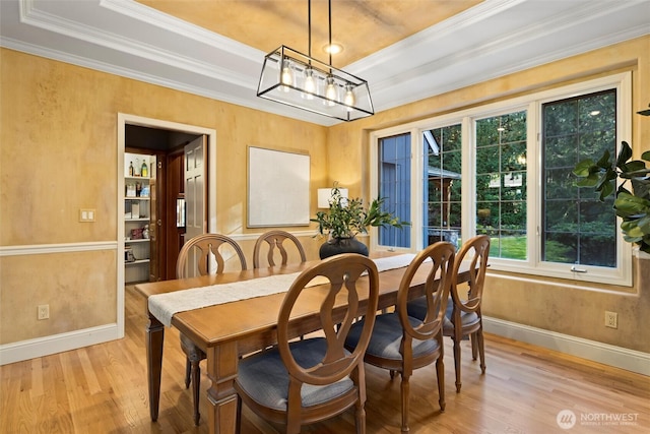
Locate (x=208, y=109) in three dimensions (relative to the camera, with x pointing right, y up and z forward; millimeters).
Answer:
(-1320, 1222, 3637)

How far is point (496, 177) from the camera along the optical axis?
10.8 feet

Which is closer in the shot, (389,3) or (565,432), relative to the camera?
(565,432)

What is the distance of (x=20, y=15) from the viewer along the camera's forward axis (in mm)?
2230

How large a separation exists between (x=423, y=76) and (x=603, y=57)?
1.42 metres

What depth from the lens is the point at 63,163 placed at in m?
2.76

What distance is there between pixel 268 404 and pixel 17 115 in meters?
2.99

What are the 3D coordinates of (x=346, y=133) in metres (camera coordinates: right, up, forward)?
(0.31, 1.20, 4.61)

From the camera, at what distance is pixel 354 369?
1.47 m

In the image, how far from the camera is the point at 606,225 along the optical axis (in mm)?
2623

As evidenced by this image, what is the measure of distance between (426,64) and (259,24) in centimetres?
162

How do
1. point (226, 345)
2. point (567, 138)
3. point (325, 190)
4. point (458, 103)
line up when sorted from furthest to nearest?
point (325, 190) > point (458, 103) > point (567, 138) > point (226, 345)

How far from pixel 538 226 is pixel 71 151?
4.23 metres

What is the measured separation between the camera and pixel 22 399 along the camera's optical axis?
205 cm

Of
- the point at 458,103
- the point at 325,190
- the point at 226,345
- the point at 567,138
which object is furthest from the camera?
the point at 325,190

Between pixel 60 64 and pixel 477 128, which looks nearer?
pixel 60 64

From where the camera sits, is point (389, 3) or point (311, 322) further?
point (389, 3)

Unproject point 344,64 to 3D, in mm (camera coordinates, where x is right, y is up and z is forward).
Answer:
(211, 1626, 3418)

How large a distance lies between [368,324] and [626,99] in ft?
8.97

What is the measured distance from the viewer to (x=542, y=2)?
7.34 feet

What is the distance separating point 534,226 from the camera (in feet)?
9.74

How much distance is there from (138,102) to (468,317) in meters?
3.49

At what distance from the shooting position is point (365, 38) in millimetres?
2891
